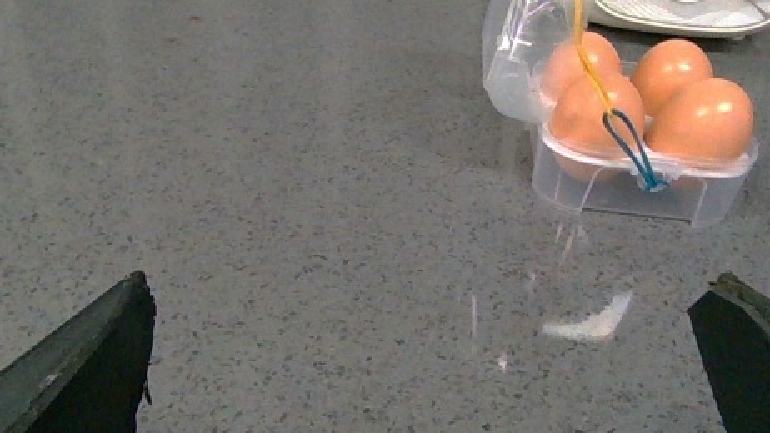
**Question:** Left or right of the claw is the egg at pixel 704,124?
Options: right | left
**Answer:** right

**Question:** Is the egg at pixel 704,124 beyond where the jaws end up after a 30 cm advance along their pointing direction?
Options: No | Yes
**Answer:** No

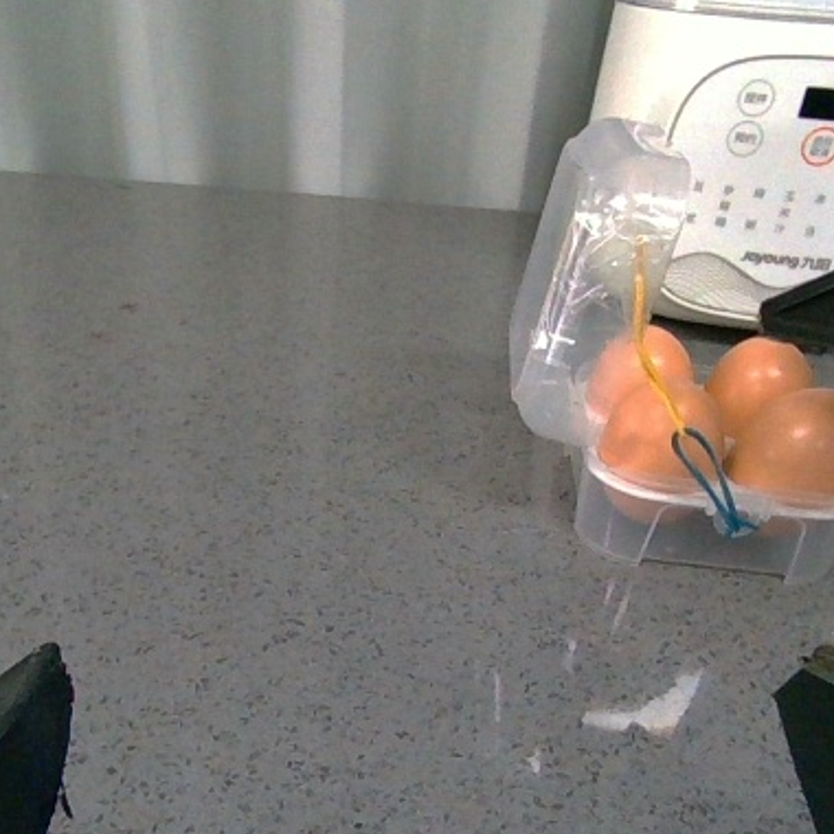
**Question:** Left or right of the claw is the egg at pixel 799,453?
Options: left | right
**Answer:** right

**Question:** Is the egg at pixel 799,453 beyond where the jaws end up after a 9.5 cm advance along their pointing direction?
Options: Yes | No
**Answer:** Yes

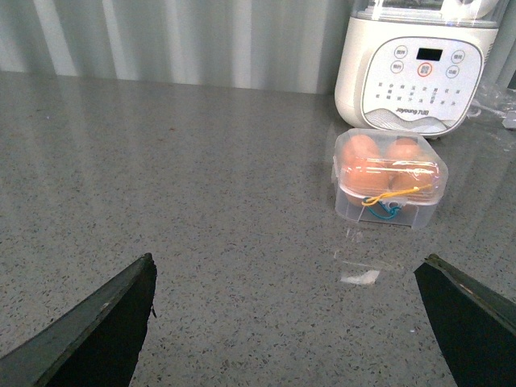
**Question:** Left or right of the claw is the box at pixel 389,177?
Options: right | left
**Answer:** right

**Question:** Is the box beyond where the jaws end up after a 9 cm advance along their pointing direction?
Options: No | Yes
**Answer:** Yes

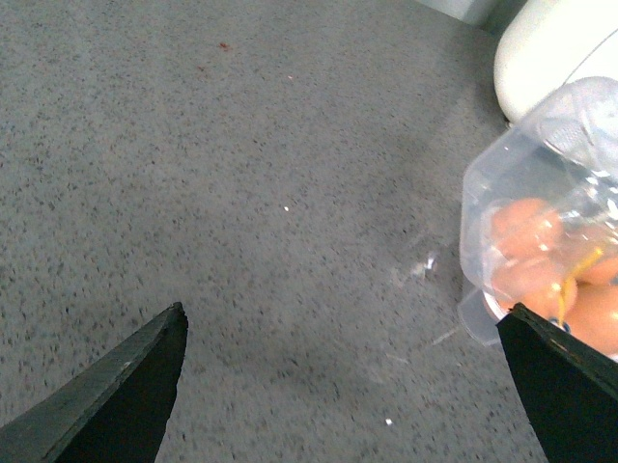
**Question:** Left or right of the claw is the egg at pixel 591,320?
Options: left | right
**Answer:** right

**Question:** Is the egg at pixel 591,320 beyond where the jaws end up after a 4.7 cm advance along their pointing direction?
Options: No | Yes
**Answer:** Yes

